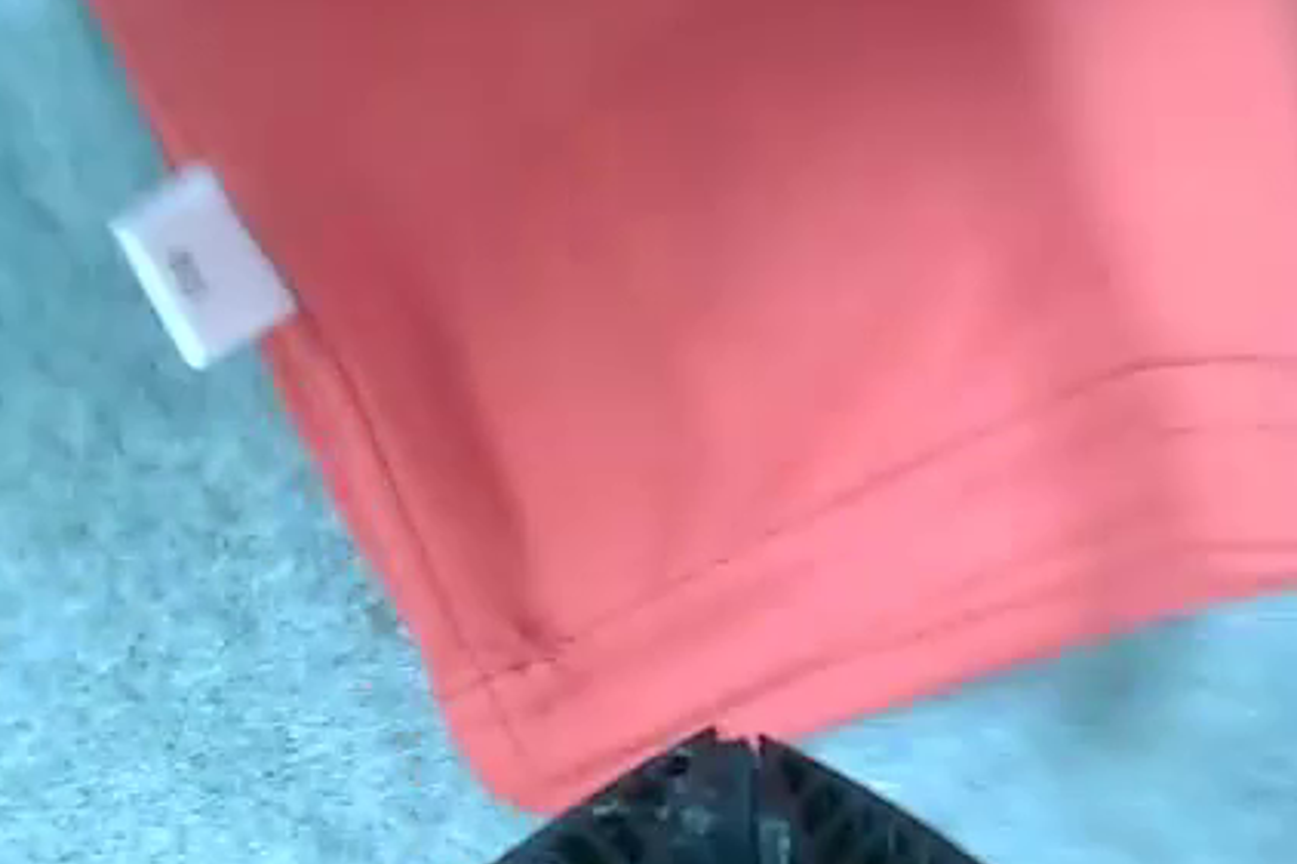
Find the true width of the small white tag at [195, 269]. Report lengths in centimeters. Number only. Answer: 1.5
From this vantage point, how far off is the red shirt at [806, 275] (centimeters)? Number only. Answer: 18.4
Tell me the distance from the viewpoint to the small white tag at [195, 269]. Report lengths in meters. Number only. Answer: 0.176
